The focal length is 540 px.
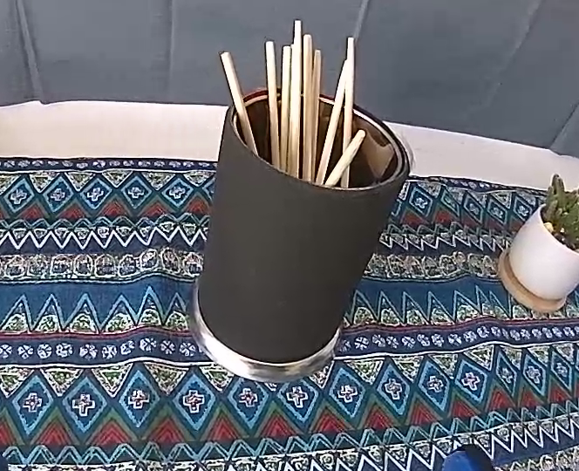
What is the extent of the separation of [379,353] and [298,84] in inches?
8.22

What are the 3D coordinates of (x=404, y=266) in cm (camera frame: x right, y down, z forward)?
(10.6, 2.7, 48.7)

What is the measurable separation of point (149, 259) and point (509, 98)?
1.673 feet

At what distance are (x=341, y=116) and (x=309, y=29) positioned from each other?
0.856ft

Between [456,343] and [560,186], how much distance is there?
17.8 cm

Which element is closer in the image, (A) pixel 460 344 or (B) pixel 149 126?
(A) pixel 460 344

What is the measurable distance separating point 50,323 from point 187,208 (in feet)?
0.537

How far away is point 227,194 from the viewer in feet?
0.979

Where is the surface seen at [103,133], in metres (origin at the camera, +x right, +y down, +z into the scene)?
(-0.214, -0.123, 0.593)

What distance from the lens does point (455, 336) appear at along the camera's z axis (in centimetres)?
43.7

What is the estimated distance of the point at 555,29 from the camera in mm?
581

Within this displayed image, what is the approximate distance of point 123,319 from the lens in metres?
0.374

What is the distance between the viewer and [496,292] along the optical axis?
491 mm

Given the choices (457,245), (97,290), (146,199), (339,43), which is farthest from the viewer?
(339,43)

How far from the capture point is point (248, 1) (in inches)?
20.45

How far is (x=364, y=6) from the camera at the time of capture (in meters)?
0.541

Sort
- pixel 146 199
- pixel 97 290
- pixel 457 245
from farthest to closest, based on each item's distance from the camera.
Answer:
pixel 457 245 → pixel 146 199 → pixel 97 290

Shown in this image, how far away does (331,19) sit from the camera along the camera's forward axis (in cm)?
54.7

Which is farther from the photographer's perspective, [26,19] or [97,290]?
[26,19]

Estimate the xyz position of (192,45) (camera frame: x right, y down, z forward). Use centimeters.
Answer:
(-9.9, -20.6, 54.6)

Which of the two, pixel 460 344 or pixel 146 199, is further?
pixel 146 199

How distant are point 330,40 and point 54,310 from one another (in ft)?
1.322

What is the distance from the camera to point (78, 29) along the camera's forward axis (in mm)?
503
